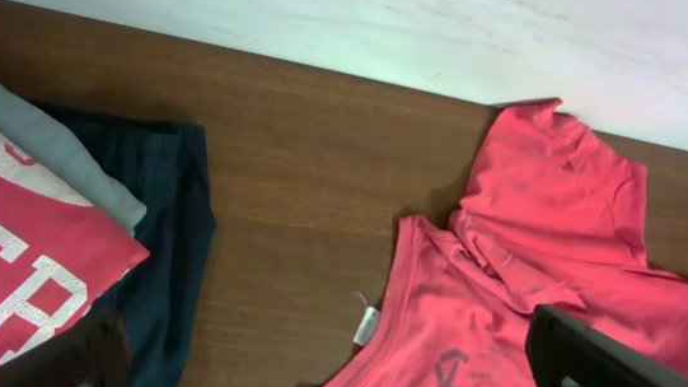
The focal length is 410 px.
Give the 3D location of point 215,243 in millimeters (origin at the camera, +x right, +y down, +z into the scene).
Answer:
(-104, 40, 331)

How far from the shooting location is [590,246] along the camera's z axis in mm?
415

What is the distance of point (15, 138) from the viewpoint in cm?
23.2

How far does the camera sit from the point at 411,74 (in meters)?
0.375

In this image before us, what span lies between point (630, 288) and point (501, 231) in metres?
0.154

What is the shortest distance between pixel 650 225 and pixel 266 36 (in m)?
0.442

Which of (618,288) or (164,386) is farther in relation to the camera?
(618,288)

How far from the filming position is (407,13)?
0.954ft

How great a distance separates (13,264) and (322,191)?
0.724 feet

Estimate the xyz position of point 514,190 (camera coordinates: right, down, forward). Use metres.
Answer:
(0.165, -0.003, 0.404)

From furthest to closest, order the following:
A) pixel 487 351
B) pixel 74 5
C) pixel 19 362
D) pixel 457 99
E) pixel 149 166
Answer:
1. pixel 457 99
2. pixel 487 351
3. pixel 74 5
4. pixel 149 166
5. pixel 19 362

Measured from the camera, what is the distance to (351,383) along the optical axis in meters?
0.342

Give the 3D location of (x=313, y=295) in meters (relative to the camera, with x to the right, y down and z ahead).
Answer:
(-0.026, 0.085, 0.346)

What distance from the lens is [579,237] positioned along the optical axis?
1.368 ft

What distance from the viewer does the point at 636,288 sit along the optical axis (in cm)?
42.2

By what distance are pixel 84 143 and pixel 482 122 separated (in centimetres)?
34.8

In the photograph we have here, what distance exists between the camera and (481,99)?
41.1cm

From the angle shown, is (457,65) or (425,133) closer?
(457,65)

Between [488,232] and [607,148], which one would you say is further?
[607,148]

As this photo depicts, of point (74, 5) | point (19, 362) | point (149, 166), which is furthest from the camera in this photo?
point (74, 5)

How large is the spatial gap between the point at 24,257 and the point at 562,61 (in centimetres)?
38.4

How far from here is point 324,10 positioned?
11.64 inches

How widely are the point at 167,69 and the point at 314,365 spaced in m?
0.275
